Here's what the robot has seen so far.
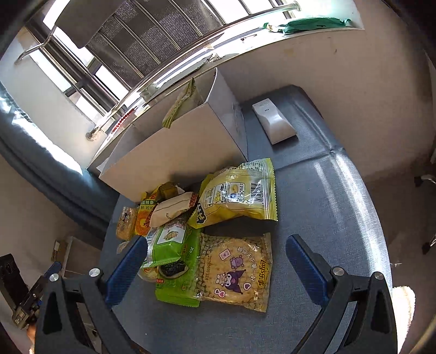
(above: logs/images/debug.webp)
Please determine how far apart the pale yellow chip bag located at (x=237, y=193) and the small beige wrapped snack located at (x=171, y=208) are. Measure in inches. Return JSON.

{"value_in": 4}

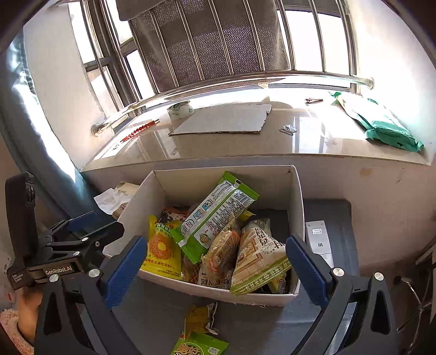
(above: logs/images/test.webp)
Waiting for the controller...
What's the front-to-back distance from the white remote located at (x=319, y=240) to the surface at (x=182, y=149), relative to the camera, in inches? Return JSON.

{"value_in": 5}

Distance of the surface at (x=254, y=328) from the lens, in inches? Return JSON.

{"value_in": 7}

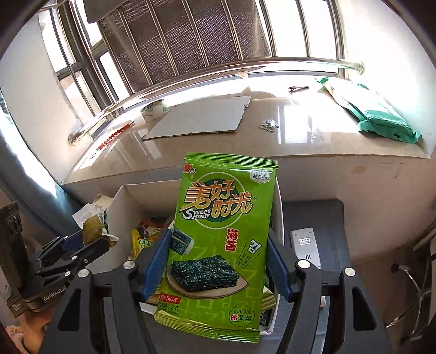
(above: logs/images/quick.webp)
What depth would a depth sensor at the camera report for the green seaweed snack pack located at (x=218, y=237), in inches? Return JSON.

{"value_in": 4}

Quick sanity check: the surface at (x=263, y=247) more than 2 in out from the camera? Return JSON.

{"value": true}

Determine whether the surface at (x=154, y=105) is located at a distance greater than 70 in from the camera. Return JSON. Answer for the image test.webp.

{"value": false}

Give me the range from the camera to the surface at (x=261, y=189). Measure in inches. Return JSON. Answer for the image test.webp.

{"value_in": 12}

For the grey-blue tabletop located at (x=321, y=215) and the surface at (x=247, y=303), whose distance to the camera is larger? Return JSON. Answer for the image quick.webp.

{"value": "grey-blue tabletop located at (x=321, y=215)"}

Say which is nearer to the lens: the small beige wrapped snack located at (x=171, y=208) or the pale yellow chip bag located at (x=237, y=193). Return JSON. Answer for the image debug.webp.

{"value": "pale yellow chip bag"}

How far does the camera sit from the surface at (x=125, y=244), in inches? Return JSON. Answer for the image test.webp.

{"value_in": 11}

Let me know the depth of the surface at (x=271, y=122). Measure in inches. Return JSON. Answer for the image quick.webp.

{"value_in": 13}

